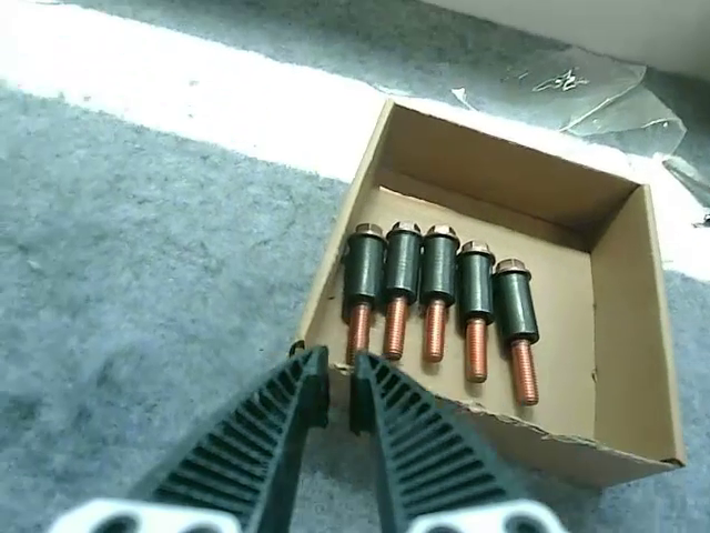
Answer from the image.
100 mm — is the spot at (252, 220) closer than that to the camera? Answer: No.
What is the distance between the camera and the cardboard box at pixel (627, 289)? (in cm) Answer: 25.3
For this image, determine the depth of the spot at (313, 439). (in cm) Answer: 21.2
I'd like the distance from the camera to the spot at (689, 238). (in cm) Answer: 32.9
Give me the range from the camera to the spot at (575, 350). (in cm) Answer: 26.1
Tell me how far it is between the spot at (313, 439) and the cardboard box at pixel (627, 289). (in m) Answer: 0.171
